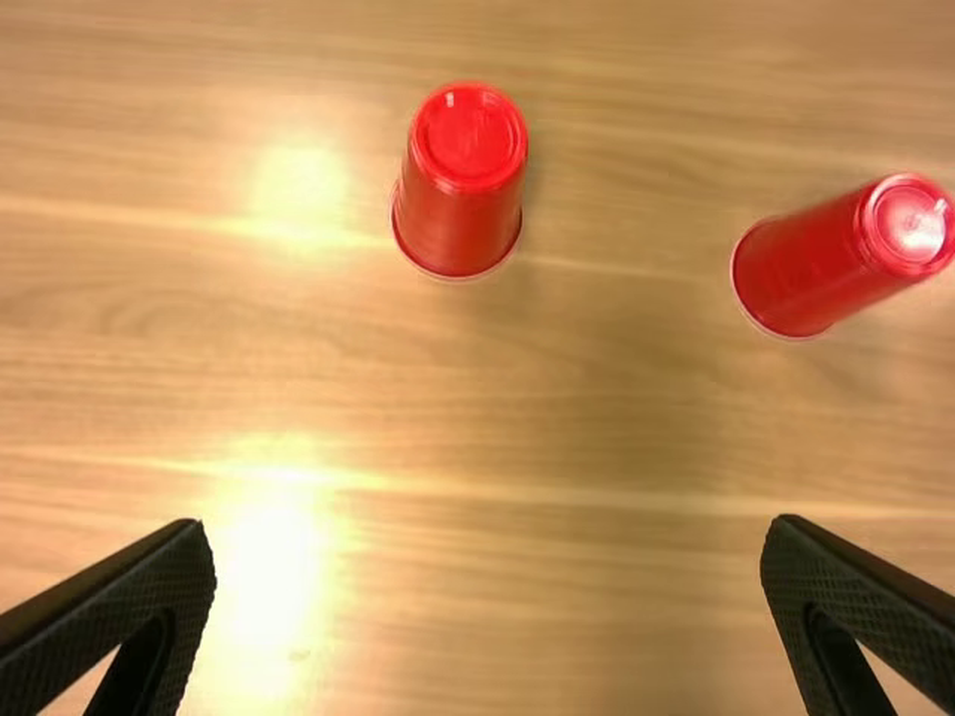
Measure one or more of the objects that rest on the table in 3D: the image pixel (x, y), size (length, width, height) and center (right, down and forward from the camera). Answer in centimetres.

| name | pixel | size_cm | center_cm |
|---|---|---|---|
| red plastic cup | [457, 212] | [7.7, 7.6, 11.2] | [-1.4, -9.7, 35.9] |

